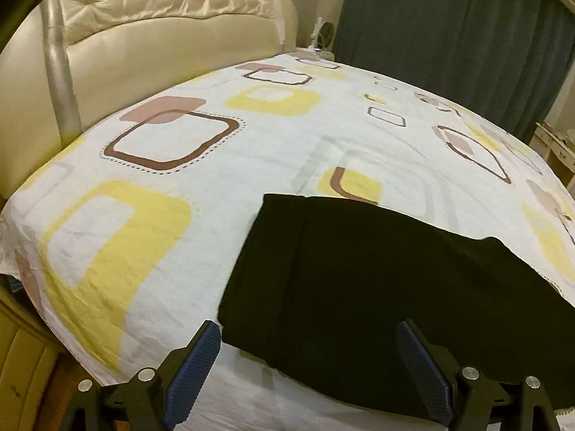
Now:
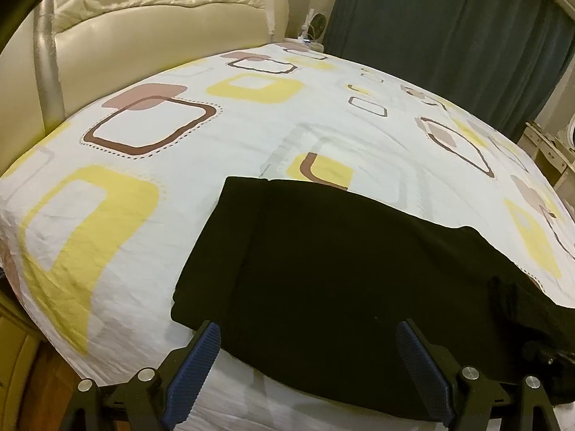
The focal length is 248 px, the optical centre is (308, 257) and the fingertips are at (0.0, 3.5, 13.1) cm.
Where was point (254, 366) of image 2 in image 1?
[298, 380]
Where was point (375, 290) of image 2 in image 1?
[411, 303]
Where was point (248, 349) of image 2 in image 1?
[294, 365]
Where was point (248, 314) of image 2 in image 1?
[293, 332]
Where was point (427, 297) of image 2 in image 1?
[458, 308]
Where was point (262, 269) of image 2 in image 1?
[304, 288]
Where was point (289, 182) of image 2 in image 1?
[325, 199]
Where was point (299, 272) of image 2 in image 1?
[341, 289]
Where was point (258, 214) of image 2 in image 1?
[297, 232]
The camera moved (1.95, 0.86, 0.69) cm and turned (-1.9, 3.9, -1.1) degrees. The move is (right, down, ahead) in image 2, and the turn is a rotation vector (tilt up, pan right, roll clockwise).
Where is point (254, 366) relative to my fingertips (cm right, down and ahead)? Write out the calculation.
Match in image 1: (298, 380)
Lens distortion: too large to triangulate
Depth by eye ≈ 16.3 cm
Right of the camera ≈ -4.0 cm
Down from the camera ≈ 7.9 cm
From the fingertips = (right, down, depth) − fingertips = (-4.0, 7.9, 16.3) − (0.0, 3.5, 13.1) = (-4.0, 4.4, 3.2) cm
Would the fingertips close on that exact spot? no
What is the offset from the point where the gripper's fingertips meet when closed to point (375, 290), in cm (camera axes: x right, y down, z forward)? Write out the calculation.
Match in image 1: (411, 303)
Lens distortion: too large to triangulate
Depth by eye ≈ 20.5 cm
Right of the camera ≈ 5.7 cm
Down from the camera ≈ 2.9 cm
From the fingertips = (right, down, depth) − fingertips = (5.7, 2.9, 20.5) − (0.0, 3.5, 13.1) = (5.7, -0.6, 7.4) cm
Would the fingertips close on that exact spot? no
